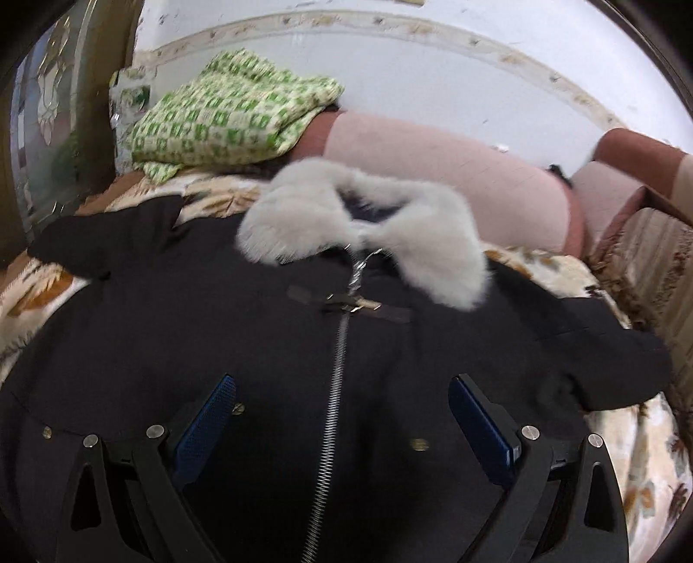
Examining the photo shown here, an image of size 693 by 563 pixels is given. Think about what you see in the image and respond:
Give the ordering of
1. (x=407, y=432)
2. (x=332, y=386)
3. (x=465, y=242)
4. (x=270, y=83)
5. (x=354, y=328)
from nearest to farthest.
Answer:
(x=407, y=432) → (x=332, y=386) → (x=354, y=328) → (x=465, y=242) → (x=270, y=83)

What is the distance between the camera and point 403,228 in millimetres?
311

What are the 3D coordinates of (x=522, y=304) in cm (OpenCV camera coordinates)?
(22.1, 0.7, 27.4)

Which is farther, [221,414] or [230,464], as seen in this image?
[230,464]

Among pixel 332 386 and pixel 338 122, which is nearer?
pixel 332 386

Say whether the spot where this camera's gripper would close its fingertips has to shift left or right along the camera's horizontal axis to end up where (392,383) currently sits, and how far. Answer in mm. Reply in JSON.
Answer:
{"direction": "right", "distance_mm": 36}

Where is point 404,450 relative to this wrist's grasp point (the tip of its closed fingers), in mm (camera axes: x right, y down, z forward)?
(37, 57, 13)

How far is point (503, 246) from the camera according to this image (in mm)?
523

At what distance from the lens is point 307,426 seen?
0.503 ft

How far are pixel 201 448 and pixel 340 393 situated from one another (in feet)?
0.38

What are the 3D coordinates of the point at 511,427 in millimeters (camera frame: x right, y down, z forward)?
(57, 43, 69)

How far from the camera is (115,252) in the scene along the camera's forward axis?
0.22 metres

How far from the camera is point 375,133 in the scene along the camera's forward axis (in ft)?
1.65

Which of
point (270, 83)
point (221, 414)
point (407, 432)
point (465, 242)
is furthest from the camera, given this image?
point (270, 83)

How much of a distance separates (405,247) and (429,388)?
169 mm

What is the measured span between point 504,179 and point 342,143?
0.38 meters

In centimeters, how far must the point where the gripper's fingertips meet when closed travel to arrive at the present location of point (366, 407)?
5.8

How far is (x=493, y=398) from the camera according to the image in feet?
0.59

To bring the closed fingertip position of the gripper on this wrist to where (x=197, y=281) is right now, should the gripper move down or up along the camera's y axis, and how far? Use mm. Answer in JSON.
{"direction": "up", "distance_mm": 53}

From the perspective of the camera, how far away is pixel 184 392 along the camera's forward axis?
14.6 centimetres

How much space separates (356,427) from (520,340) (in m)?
0.20

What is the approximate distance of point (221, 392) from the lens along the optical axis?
9.5 centimetres

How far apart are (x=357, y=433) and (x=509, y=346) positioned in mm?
181

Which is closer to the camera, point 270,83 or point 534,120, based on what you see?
point 270,83

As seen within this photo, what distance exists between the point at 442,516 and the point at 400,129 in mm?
654

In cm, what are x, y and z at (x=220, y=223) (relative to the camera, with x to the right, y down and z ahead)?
(-17.5, -10.8, 34.2)

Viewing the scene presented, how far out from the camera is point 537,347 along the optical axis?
8.85 inches
